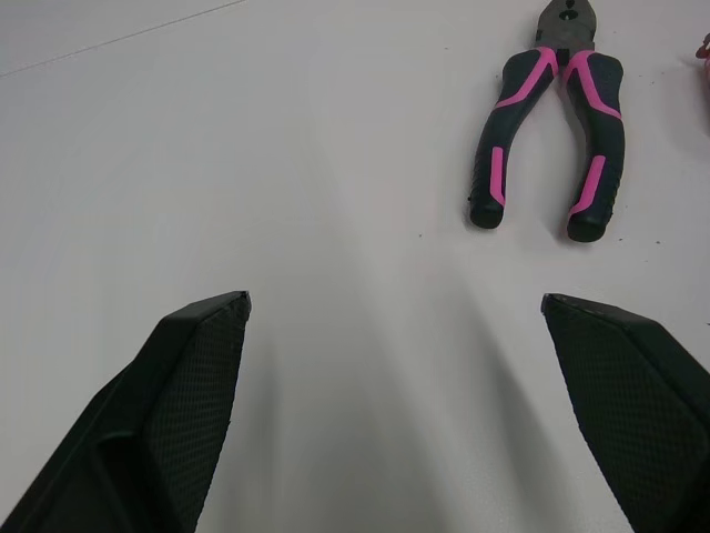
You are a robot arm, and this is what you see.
* **farthest of the point at (298, 188) and the point at (571, 300):** The point at (298, 188).
* **farthest of the point at (506, 174) and the point at (245, 312):** The point at (506, 174).
* **farthest of the point at (497, 501) and the point at (534, 76):** The point at (534, 76).
* **the point at (463, 260) camera depth:** 15.6 cm.
* **d(the point at (298, 188), the point at (506, 174)):** 8.5 cm.
